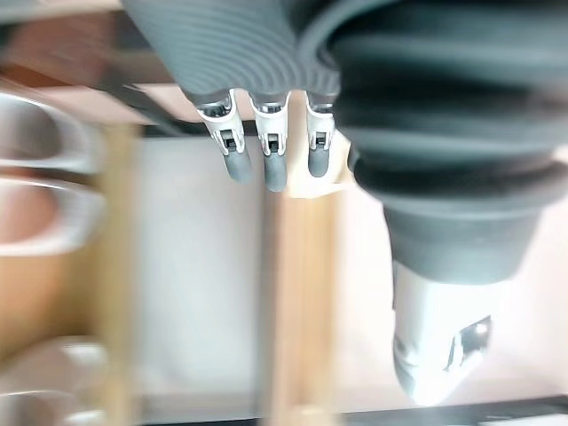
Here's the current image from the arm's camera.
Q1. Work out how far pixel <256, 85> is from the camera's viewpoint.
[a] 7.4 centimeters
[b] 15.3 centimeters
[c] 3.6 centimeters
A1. [a]

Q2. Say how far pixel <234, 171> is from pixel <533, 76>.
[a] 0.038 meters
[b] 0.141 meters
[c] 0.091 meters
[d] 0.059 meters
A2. [b]

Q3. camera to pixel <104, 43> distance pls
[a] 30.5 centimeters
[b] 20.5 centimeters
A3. [b]

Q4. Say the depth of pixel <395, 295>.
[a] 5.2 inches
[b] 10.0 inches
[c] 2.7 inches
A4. [c]

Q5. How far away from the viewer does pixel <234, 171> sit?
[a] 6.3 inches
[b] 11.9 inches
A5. [a]

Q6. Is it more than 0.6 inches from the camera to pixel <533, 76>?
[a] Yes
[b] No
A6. [a]

